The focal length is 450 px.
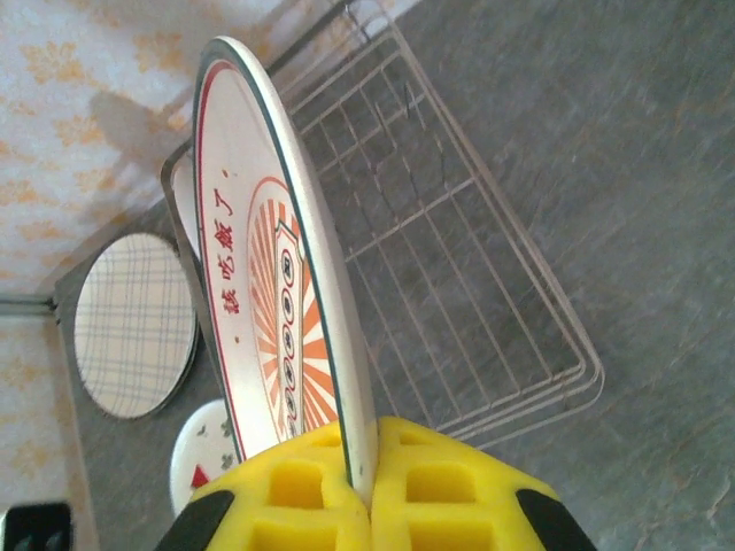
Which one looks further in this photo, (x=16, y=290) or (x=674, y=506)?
(x=16, y=290)

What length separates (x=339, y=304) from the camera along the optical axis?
0.066 metres

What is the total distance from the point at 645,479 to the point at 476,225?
0.261m

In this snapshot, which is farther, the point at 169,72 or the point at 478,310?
the point at 169,72

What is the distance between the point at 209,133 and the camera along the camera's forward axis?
162mm

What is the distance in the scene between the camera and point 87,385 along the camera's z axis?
655 mm

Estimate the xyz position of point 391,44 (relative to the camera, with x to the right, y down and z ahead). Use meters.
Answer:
(0.022, -0.261, 0.513)

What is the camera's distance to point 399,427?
0.278 feet

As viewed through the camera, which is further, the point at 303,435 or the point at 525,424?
the point at 525,424

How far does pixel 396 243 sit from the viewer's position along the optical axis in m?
0.486

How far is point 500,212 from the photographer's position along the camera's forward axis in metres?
0.439

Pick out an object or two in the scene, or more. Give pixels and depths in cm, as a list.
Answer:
- sunburst plate (281,333): 15.9 cm

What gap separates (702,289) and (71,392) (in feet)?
2.842

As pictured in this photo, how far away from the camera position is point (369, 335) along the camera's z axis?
1.609ft

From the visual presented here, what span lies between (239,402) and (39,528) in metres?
0.139

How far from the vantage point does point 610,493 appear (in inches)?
14.69

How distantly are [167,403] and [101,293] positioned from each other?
0.202 m

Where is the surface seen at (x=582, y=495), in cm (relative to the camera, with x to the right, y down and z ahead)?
(18.1, 19.2, 38.2)
